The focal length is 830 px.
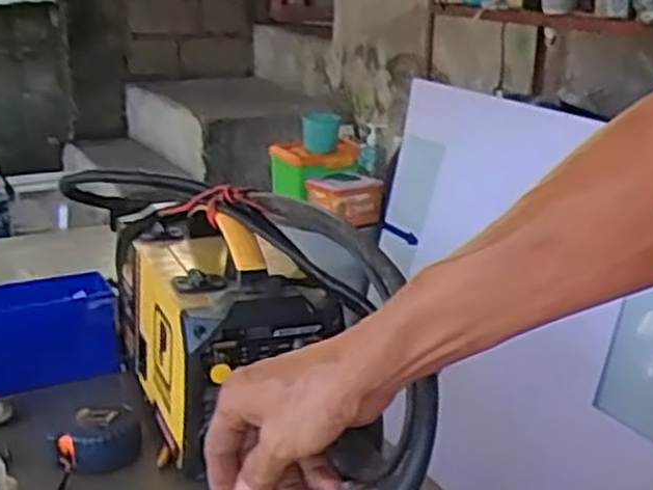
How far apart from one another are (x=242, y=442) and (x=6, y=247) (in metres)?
0.985

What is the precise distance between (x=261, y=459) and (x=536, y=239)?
0.654 feet

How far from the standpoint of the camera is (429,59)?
8.634ft

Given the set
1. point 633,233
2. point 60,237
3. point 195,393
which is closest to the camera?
point 633,233

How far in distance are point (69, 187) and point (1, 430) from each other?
1.001ft

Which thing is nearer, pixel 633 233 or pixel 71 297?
pixel 633 233

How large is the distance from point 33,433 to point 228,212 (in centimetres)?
30.4

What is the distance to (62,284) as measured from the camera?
0.949 meters

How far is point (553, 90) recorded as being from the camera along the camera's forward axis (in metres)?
2.293

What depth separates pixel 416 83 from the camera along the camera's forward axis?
7.224 feet

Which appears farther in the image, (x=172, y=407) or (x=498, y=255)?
(x=172, y=407)

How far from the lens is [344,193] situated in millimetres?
2455

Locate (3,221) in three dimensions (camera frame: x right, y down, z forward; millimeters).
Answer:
(-638, -46, 1637)

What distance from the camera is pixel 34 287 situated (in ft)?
3.055

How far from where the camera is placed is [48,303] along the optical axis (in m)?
0.906

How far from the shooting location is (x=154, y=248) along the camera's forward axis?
0.879 metres

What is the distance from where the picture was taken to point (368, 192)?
2449 mm

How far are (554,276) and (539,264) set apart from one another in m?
0.010

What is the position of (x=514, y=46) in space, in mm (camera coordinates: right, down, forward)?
(596, -631, 2636)

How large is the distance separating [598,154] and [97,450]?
0.550 meters

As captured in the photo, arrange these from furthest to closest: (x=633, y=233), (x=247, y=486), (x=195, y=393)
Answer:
(x=195, y=393)
(x=247, y=486)
(x=633, y=233)

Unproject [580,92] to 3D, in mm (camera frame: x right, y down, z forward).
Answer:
(694, -415, 2268)

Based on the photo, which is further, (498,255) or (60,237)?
(60,237)
